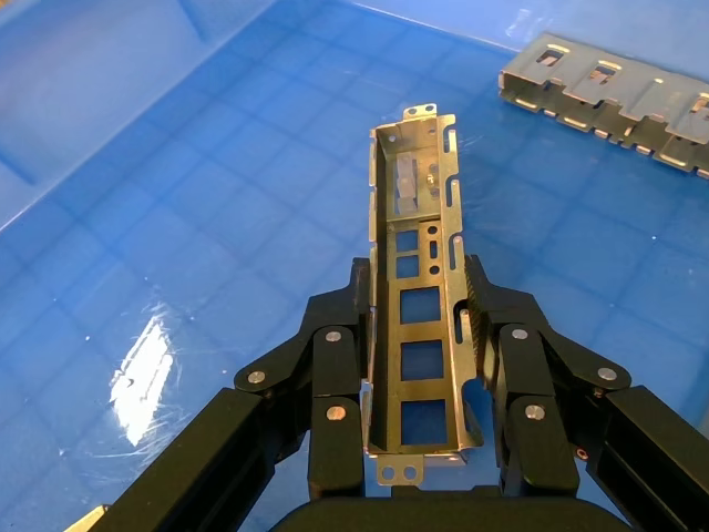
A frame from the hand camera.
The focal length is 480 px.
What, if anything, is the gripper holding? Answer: A long, perforated, gold-toned metal part
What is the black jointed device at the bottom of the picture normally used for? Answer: Grasping and moving objects
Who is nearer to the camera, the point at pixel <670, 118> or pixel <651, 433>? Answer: That would be pixel <651, 433>.
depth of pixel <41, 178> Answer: I'd estimate 26.4 cm.
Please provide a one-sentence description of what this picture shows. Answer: A black robotic gripper holds a long, perforated metal part above a blue surface with a grid pattern, while another metal part lies at the upper right.
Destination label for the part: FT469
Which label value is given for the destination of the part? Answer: The destination label is FT469.
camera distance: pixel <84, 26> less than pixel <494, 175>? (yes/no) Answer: No
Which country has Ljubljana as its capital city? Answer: Slovenia
